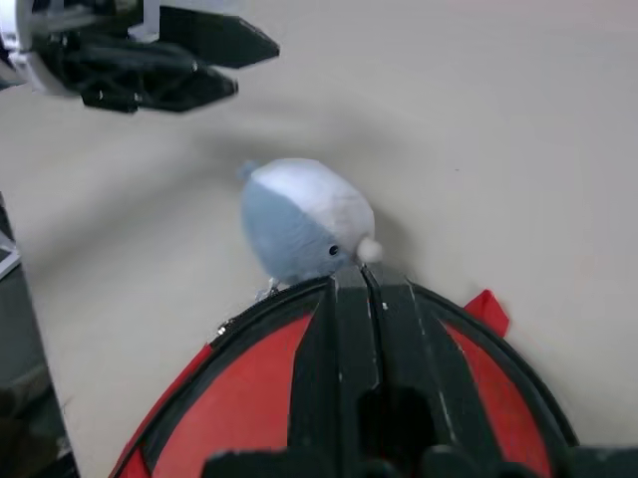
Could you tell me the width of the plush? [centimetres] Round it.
Around 7 cm

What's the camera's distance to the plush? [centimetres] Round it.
Around 19 cm

